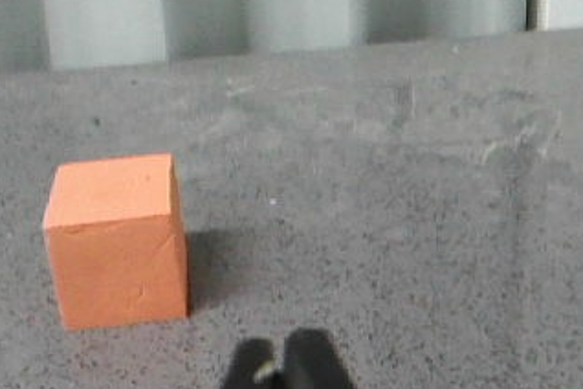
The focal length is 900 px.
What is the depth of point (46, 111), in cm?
67.2
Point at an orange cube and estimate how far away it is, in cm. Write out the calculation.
Pixel: (118, 235)
Endpoints: (106, 160), (124, 326)
Size in the image = sqrt((124 - 106)**2 + (326 - 160)**2) = 167 px
Real size ~ 8.3 cm
Distance from the camera = focal length * real size / size in the image = 900 * 8.3 / 167 = 44.7 cm
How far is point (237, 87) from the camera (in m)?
0.692
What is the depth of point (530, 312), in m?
0.432
